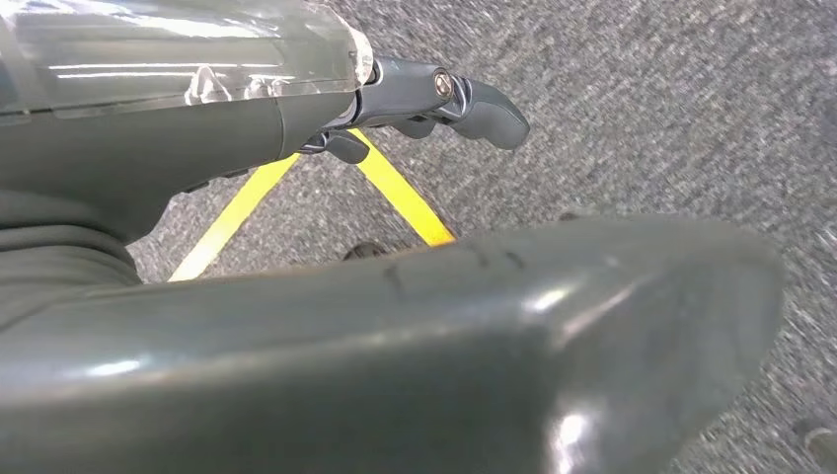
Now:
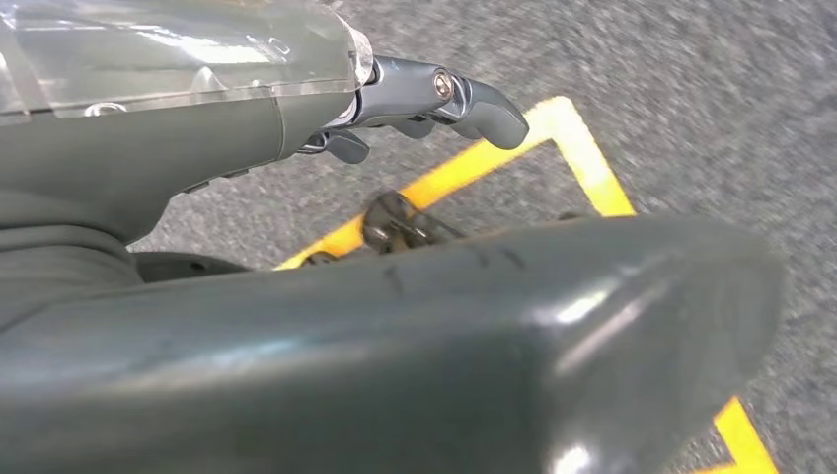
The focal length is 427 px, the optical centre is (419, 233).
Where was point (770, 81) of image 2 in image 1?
[736, 194]
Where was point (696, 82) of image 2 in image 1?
[669, 189]
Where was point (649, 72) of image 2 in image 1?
[626, 177]
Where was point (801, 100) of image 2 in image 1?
[765, 213]
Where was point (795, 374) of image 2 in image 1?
out of view
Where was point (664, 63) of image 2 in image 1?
[640, 170]
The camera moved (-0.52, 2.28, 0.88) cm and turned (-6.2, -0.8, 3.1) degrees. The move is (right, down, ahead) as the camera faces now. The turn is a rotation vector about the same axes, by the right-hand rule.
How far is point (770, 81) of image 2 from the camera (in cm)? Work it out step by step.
Match in image 1: (736, 194)
Lens distortion: small
With the camera's turn undone = (736, 194) rotated by (6.2, 0.8, -3.1) degrees = (747, 128)
Disparity in y = 128 - 81 = 47 px
Pixels from centre = 128 - 233 = -105 px
Depth = (focal length * move down - pixels from centre * move ahead) / disparity = (427 * 2.28 - (-105) * 0.88) / 47 = (973.56 - (-92.4)) / 47 = 1065.96 / 47 = 22.7 cm
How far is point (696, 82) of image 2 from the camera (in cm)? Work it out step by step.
Match in image 1: (669, 189)
Lens distortion: small
With the camera's turn undone = (669, 189) rotated by (6.2, 0.8, -3.1) degrees = (678, 127)
Disparity in y = 127 - 82 = 45 px
Pixels from centre = 127 - 233 = -106 px
Depth = (focal length * move down - pixels from centre * move ahead) / disparity = (427 * 2.28 - (-106) * 0.88) / 45 = (973.56 - (-93.28)) / 45 = 1066.84 / 45 = 23.7 cm
